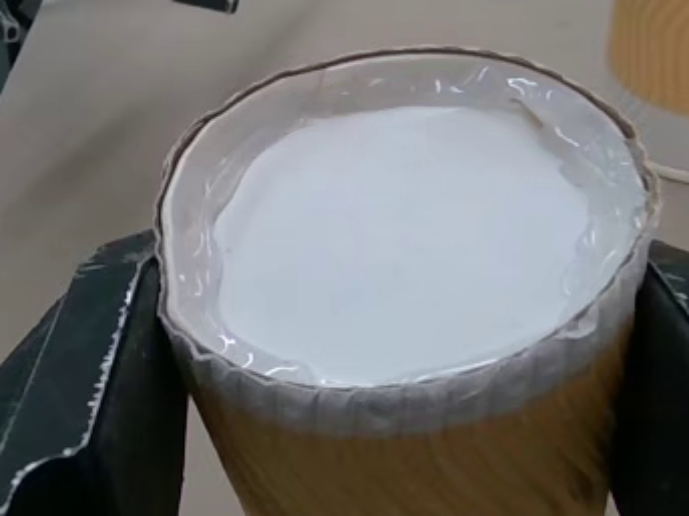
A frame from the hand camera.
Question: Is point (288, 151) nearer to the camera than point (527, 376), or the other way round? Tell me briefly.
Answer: Point (527, 376) is closer to the camera.

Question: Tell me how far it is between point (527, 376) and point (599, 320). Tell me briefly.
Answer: Roughly 0.4 inches in a straight line.

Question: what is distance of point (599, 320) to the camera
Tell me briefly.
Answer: Its depth is about 2.9 inches.

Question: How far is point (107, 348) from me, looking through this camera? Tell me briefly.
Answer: Its depth is about 2.8 inches.

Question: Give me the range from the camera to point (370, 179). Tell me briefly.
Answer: 3.7 inches or so.

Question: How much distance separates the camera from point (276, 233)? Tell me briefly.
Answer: 3.5 inches, roughly.

